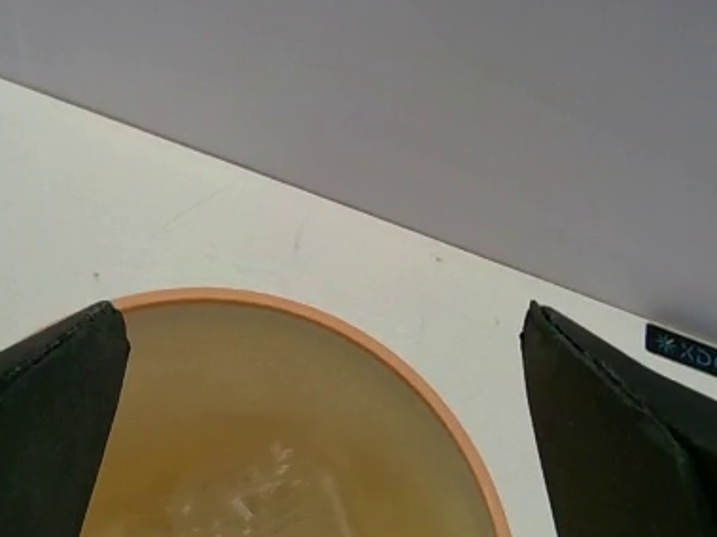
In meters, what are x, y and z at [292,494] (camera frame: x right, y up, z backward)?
(-0.037, -0.127, -0.423)

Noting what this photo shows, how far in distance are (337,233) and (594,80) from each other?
0.265 meters

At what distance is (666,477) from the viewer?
0.274 ft

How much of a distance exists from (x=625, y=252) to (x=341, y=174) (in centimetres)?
26.3

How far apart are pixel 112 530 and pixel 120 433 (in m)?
0.074

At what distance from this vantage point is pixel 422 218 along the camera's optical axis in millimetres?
693

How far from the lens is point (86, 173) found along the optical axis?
669 millimetres

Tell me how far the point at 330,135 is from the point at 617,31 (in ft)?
0.836

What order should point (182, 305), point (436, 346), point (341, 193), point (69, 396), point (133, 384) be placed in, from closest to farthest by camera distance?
point (69, 396) → point (182, 305) → point (133, 384) → point (436, 346) → point (341, 193)

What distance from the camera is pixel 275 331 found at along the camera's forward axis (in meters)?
0.347

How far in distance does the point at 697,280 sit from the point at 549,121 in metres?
0.209

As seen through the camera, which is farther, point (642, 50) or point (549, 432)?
point (642, 50)

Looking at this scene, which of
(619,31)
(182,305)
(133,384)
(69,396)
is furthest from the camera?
(619,31)

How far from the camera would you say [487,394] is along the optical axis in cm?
62.3

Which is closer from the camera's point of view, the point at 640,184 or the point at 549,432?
the point at 549,432

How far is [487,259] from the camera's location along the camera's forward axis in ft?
2.318

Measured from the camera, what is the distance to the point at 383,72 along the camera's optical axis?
589 mm

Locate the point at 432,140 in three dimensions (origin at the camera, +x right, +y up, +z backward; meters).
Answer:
(0.062, 0.108, -0.624)

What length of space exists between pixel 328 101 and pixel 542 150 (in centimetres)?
18.2

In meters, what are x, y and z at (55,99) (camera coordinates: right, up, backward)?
(-0.296, 0.166, -0.713)

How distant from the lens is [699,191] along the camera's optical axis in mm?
586

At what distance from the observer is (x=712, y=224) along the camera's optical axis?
605mm
